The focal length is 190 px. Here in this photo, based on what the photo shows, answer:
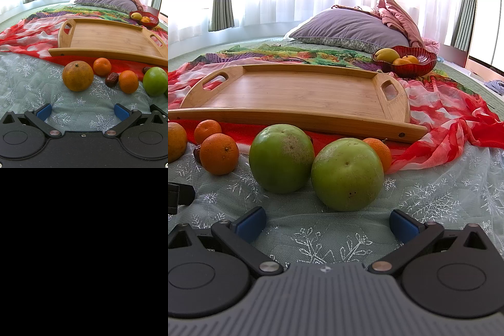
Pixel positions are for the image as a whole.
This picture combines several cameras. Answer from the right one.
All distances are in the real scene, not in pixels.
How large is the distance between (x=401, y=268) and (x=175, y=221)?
0.167 meters

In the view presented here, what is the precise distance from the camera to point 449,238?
7.3 cm

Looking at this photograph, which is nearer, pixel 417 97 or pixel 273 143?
pixel 273 143

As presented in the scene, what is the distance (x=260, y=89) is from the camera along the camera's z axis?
30.0 centimetres

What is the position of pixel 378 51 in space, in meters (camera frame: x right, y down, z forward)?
(0.138, -0.360, 0.512)

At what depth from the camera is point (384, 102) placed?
287 mm

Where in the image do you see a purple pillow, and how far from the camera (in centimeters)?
(349, 33), 79.0 centimeters

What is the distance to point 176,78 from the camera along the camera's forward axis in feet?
1.303

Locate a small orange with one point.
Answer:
(377, 152)

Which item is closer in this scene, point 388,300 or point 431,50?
point 388,300

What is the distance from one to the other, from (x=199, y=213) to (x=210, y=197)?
19mm

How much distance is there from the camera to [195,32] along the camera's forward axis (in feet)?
3.109

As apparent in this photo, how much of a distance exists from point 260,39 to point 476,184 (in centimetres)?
166.9

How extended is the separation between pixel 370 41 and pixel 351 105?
0.719 m

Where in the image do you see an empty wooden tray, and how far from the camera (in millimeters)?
(297, 92), 293 millimeters

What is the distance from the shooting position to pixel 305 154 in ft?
0.464

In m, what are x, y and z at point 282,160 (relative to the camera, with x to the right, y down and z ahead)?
(-0.038, -0.005, 0.134)

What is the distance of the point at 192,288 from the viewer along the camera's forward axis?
3.6cm

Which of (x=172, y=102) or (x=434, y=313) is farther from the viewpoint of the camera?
(x=172, y=102)

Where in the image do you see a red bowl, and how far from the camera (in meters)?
(411, 71), 0.465 meters

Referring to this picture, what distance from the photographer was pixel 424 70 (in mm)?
460
